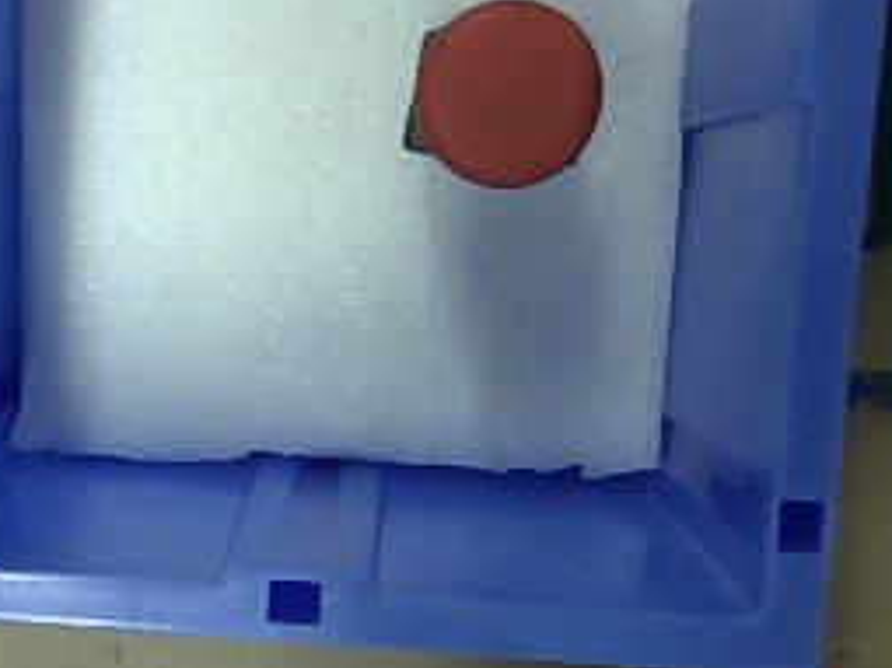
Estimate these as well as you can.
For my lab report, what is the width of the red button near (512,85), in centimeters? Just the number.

4

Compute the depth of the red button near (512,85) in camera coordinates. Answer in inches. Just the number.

13

